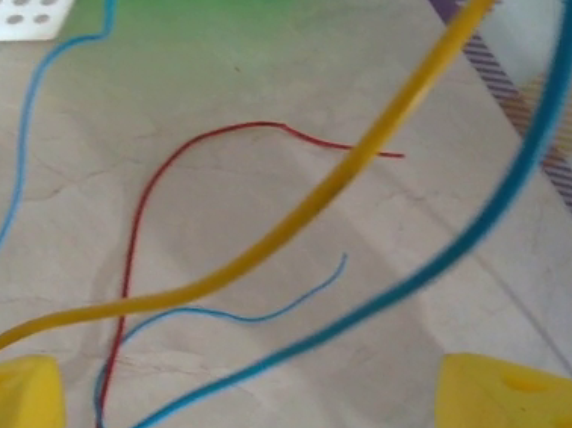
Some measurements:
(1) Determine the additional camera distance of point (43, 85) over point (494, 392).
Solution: Approximately 9.3 in.
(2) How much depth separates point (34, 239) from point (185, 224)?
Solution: My estimate is 2.0 in.
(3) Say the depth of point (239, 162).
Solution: 14.7 in, roughly.
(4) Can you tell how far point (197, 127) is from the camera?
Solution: Maybe 14.4 in.
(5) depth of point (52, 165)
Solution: Roughly 11.9 in.
